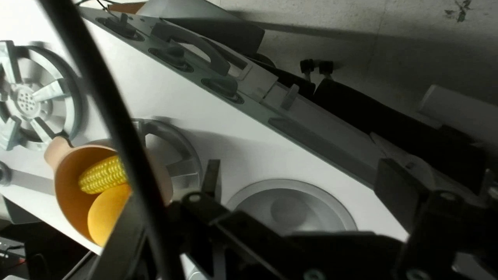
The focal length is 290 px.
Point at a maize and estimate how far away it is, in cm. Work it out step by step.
Position in the image: (101, 175)
Edges: (96, 163), (106, 189)
Size in pixels = sqrt((106 - 96)**2 + (189 - 163)**2) = 28 px
Physical size ~ 2.9 cm
Depth = focal length * physical size / size in pixels = 290 * 2.9 / 28 = 30.0 cm
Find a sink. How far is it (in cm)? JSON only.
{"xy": [291, 212], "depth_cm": 35.7}
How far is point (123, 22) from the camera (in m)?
0.37
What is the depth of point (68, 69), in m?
0.33
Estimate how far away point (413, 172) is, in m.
0.48
